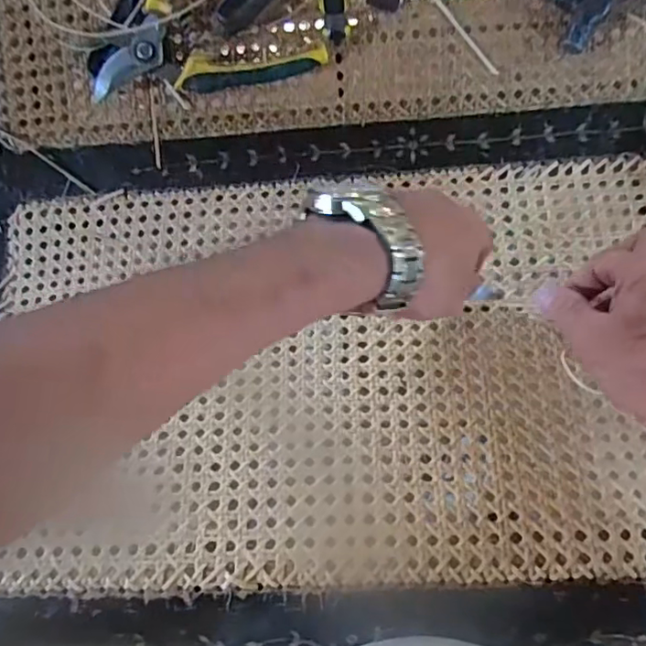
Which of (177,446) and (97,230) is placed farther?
(97,230)

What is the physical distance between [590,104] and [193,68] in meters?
0.309

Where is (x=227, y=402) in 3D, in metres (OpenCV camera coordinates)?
(-0.068, 0.057, 0.407)

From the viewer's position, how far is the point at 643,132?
17.11 inches

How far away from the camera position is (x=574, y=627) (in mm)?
330

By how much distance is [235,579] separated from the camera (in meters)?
0.353

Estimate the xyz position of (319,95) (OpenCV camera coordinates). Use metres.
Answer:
(-0.002, -0.181, 0.460)

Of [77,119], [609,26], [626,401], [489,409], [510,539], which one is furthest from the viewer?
[77,119]

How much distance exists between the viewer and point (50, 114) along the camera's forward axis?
48.9 cm

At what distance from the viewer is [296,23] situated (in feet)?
1.509

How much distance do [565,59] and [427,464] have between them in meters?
0.325

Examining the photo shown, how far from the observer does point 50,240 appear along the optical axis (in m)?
0.491

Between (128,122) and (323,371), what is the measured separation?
0.267 m

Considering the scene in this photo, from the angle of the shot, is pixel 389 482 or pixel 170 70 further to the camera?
pixel 170 70

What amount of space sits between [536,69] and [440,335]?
22.4 cm

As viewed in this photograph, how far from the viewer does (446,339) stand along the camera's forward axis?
0.400 metres

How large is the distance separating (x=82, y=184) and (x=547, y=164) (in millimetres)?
380

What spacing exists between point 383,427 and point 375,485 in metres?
0.039

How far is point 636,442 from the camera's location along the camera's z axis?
1.150 ft

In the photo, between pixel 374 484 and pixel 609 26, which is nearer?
pixel 374 484

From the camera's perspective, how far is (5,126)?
0.494m

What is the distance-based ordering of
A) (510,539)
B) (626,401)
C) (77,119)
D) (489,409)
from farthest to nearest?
(77,119) → (489,409) → (510,539) → (626,401)

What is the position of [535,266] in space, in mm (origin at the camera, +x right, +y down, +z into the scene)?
(157, -41, 413)
